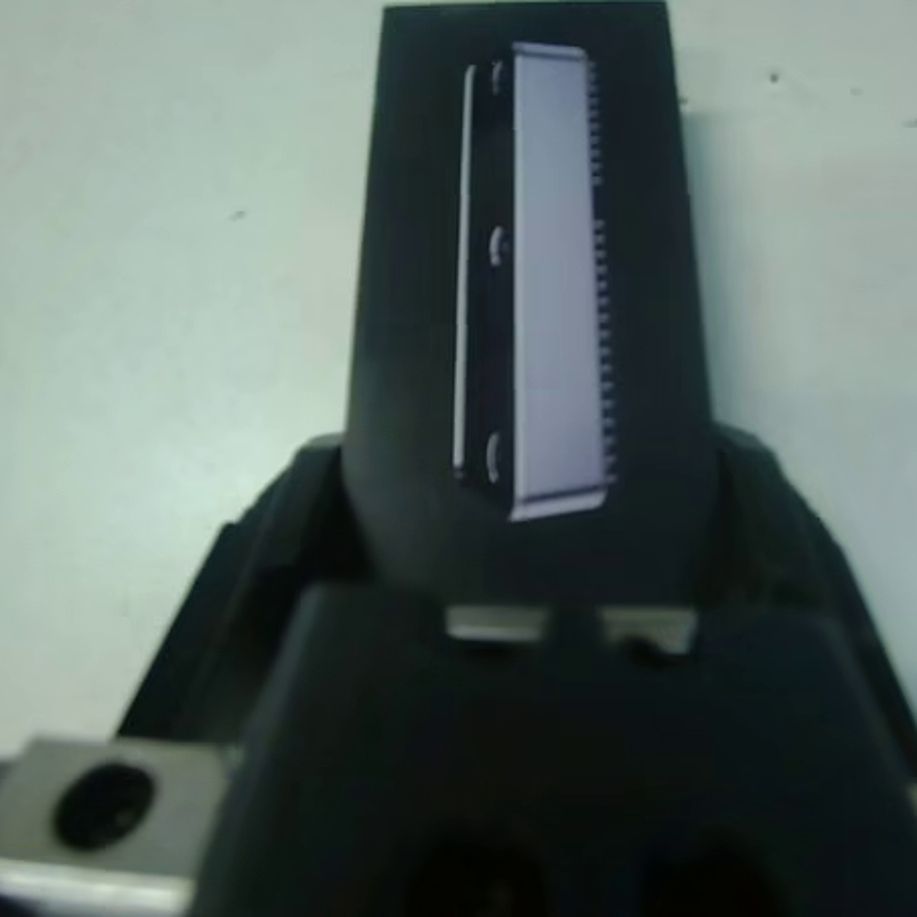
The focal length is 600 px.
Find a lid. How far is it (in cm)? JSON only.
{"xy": [530, 283], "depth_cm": 10.2}
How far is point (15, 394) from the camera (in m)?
0.14
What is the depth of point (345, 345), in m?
0.13
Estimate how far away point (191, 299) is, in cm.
13.7
